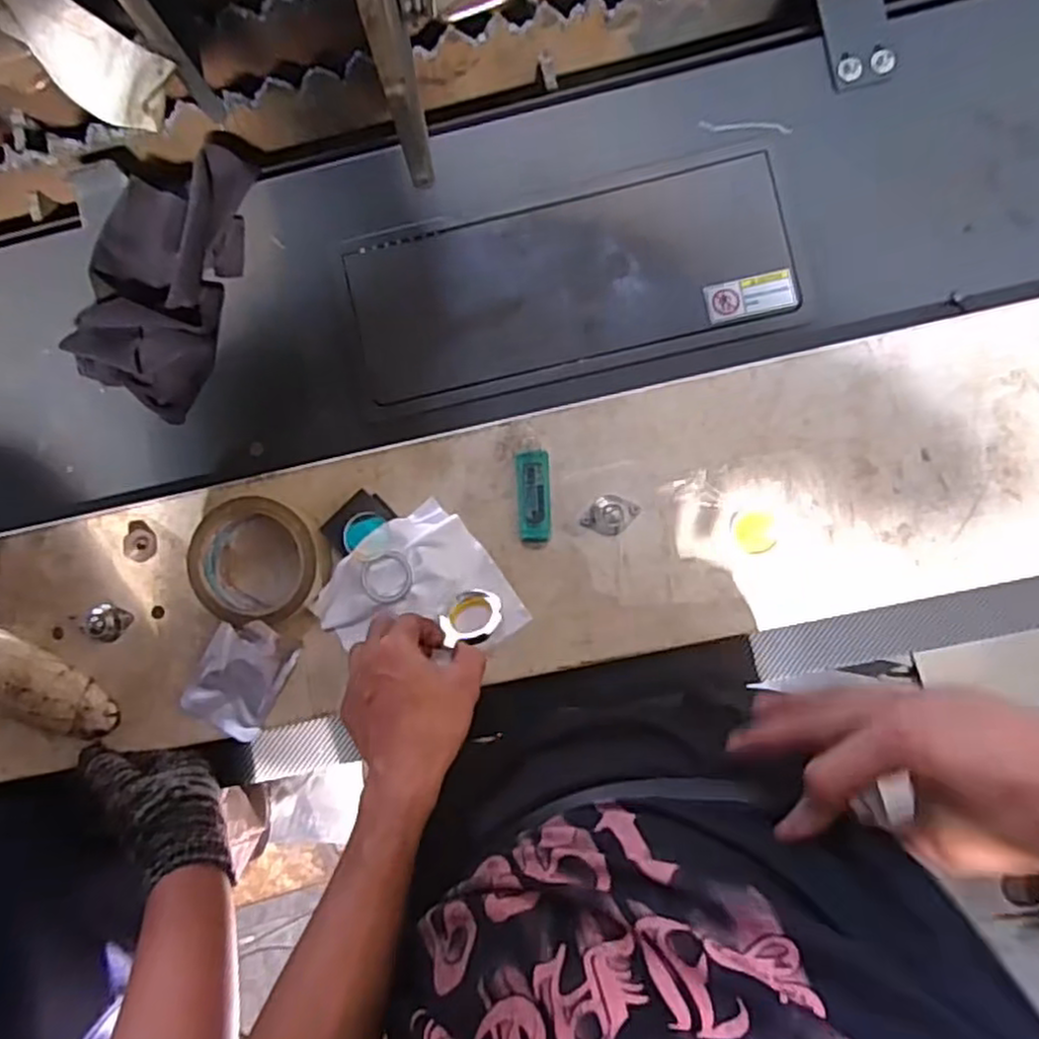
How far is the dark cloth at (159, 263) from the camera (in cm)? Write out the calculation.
Opposite edges: (217, 137), (129, 393)
Real span ~ 22.8 cm
Apparent span = sqrt((217 - 129)**2 + (393 - 137)**2) = 271 px
Focal length ~ 740 px
Depth = focal length * real span / apparent span = 740 * 22.8 / 271 = 62.3 cm
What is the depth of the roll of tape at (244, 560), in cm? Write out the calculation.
Opposite edges: (185, 560), (319, 560)
Real span ~ 10.6 cm
Apparent span = 319 - 185 = 134 px
Depth = focal length * real span / apparent span = 740 * 10.6 / 134 = 58.5 cm
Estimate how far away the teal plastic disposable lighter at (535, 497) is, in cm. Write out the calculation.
Opposite edges: (530, 449), (536, 547)
Real span ~ 7.8 cm
Apparent span = sqrt((536 - 530)**2 + (547 - 449)**2) = 98 px
Depth = focal length * real span / apparent span = 740 * 7.8 / 98 = 58.9 cm
